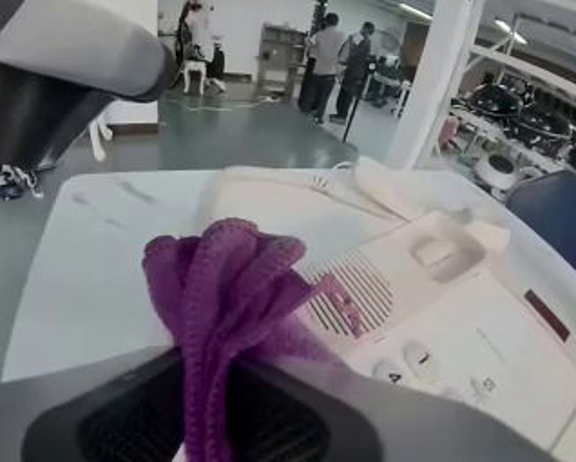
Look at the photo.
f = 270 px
(1) Can you tell how far the spot at pixel column 44, row 263 is from the camera?
Solution: 0.150 metres.
(2) Which object lies further away from the lens, the spot at pixel column 319, row 250 or the cloth at pixel column 221, row 298?
Solution: The spot at pixel column 319, row 250.
(3) I'd like to know which is nearer the camera: the spot at pixel column 189, row 93 or the spot at pixel column 316, row 163.
Solution: The spot at pixel column 316, row 163.
(4) What is the true 3D distance from the spot at pixel column 189, row 93 to the cloth at pixel column 221, row 298?
Solution: 3.973 metres.
(5) Check: the spot at pixel column 442, row 42 nearer than 0.6 metres to camera? Write 1 for yes and 0 for no.
Solution: 0
(6) Length of the straight line joining the spot at pixel column 299, row 53 and the spot at pixel column 120, row 220?
Solution: 5.273 metres.
(7) depth from camera for the spot at pixel column 120, row 220
Solution: 0.210 metres.
(8) What's the range from the camera to the spot at pixel column 299, row 53?
Solution: 4.421 metres.
